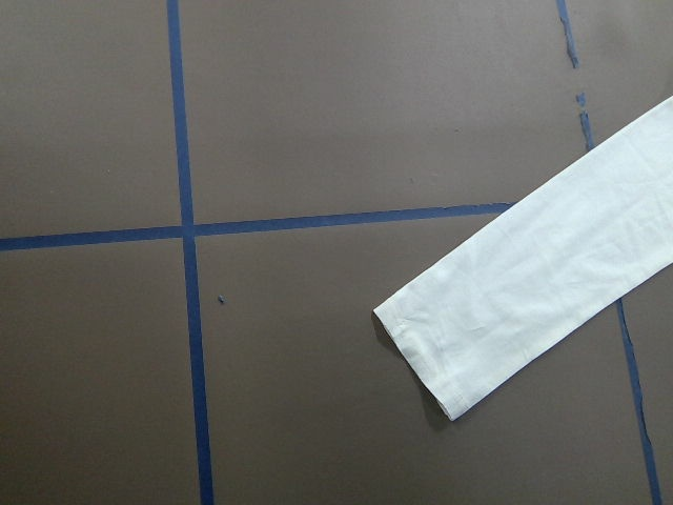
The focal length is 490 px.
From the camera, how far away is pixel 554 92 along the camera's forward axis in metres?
0.503

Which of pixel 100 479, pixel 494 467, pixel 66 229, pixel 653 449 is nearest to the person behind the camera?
pixel 100 479

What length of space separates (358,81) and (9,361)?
0.377m

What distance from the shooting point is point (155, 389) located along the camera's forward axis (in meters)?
0.389

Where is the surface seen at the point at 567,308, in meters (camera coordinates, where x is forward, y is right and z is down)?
(0.462, 0.218, 0.051)

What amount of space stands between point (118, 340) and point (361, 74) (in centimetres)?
32.1

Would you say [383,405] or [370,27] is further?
[370,27]

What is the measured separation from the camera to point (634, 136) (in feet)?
1.676

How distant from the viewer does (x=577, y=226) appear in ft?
1.575

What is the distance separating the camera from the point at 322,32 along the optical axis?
467mm

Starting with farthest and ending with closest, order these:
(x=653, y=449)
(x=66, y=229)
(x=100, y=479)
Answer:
(x=653, y=449) → (x=66, y=229) → (x=100, y=479)

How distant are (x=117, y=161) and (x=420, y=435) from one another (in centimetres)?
34.7

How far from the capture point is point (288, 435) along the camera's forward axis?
0.401 m

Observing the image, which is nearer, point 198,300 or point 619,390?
point 198,300

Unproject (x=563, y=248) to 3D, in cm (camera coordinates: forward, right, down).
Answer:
(47.3, 21.9, -0.6)

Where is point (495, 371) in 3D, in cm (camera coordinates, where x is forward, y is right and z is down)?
(43.8, 14.2, 10.4)

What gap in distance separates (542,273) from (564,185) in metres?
0.094

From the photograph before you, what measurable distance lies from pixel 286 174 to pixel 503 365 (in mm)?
260

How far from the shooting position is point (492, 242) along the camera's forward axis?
0.461 meters

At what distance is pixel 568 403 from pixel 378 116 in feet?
1.047

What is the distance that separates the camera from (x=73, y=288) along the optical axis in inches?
15.36

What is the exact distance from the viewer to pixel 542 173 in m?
0.484

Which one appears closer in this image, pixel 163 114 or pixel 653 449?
pixel 163 114
